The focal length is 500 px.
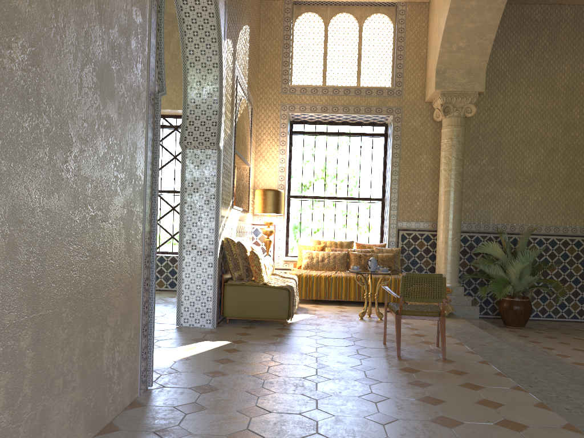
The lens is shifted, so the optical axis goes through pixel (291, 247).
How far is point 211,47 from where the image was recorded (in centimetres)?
847

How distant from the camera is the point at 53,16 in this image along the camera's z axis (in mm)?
3204

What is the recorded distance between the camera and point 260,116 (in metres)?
13.7

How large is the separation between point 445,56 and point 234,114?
5.62 m

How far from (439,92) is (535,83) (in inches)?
115

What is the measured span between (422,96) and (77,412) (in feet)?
39.9

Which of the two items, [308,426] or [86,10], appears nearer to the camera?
[86,10]

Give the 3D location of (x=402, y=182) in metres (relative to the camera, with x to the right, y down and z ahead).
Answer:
(2.96, -1.74, 13.55)

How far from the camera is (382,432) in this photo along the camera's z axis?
4398 mm

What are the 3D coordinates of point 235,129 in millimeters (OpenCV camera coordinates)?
(-1148, -2375, 10212)

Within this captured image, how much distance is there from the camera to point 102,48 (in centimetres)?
394

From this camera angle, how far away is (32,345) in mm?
3106

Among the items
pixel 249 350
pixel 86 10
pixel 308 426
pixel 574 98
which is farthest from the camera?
pixel 574 98

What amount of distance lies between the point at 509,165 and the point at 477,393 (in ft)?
31.0

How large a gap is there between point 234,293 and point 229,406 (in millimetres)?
4343

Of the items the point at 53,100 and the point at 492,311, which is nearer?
the point at 53,100

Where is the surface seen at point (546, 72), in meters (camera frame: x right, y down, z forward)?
(6.71, -4.60, 13.31)

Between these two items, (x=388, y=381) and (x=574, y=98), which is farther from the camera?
(x=574, y=98)

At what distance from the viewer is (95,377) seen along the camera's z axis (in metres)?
4.04

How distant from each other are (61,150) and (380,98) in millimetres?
11382

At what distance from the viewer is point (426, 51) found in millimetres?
13445

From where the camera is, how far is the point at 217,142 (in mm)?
8555

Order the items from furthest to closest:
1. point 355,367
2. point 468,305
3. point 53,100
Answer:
point 468,305 > point 355,367 > point 53,100
